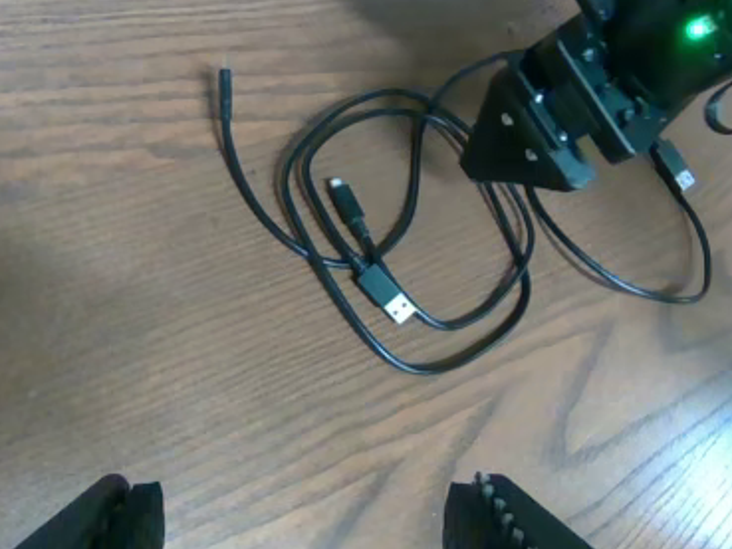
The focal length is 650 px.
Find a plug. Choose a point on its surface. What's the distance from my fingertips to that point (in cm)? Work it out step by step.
Where the fingertips would meet: at (300, 512), depth ≈ 9.5 cm
Plug: at (373, 282), depth ≈ 33.8 cm
Forward = object depth - fingertip depth = 33.8 - 9.5 = 24.3 cm
Right of the fingertips ≈ 3.6 cm
Down from the fingertips ≈ -3.5 cm
Total distance = √(forward² + right² + down²) = √(24.3² + 3.6² + (-3.5)²) = 24.8 cm
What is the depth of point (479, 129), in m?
0.330
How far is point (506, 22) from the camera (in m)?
0.490
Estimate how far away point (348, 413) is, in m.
0.310
